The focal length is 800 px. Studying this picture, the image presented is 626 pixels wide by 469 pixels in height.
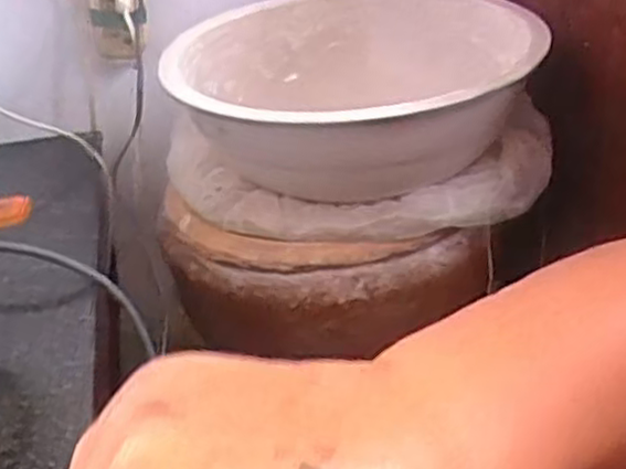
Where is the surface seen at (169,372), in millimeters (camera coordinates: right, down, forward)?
(-36, 35, 206)

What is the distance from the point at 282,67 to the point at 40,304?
35.7cm

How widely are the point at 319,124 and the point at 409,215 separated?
5.37 inches

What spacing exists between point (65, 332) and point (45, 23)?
0.43 metres

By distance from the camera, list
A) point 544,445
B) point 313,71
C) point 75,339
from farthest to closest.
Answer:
point 313,71 → point 75,339 → point 544,445

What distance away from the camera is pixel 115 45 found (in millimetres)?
861

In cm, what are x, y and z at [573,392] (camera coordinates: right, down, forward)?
(7.9, 4.8, 24.6)

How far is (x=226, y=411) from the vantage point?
195 mm

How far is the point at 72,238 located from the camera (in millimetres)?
710

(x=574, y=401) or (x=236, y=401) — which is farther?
(x=574, y=401)

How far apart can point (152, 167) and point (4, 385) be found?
319 mm

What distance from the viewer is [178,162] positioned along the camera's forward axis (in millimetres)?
780

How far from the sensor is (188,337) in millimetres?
867

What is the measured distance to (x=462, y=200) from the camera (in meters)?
0.70

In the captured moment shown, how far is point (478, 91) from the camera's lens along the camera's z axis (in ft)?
2.00

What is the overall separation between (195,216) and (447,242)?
0.736 feet

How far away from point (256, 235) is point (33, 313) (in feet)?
0.62

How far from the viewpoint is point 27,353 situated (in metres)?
0.58

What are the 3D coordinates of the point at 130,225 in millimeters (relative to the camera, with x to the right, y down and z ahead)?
(-191, -10, 848)

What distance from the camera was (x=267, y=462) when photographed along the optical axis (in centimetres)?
18.2

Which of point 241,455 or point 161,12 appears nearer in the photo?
point 241,455

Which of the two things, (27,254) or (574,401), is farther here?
(27,254)

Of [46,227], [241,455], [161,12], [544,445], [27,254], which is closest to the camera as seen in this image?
[241,455]
